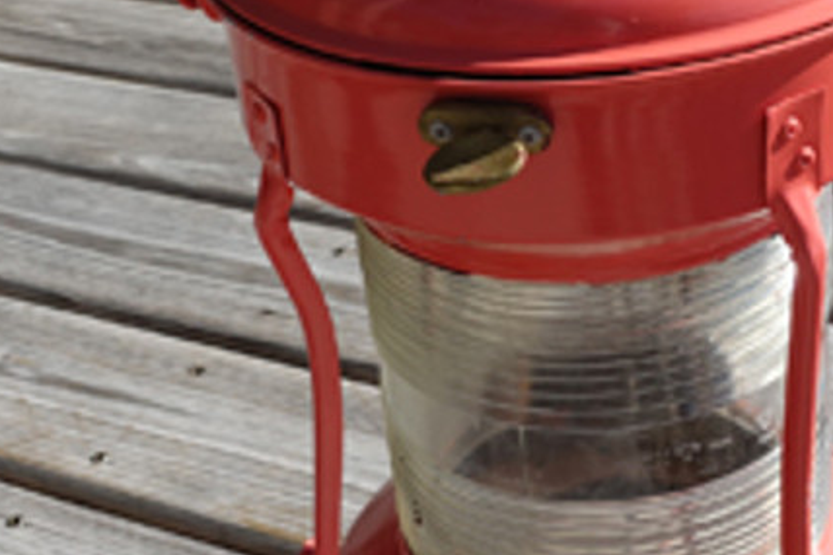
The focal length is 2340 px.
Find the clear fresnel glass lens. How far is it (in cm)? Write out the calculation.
Position in the image: (588, 441)
Edges: (384, 390), (828, 491)
Apparent size = √((828 - 384)² + (491 - 390)²) = 455 px
Physical size ≈ 17.6 cm
Depth = focal length · physical size / apparent size = 2340 · 17.6 / 455 = 90.5 cm
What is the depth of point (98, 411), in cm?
131.5
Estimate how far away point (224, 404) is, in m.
1.31
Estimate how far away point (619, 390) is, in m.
0.89
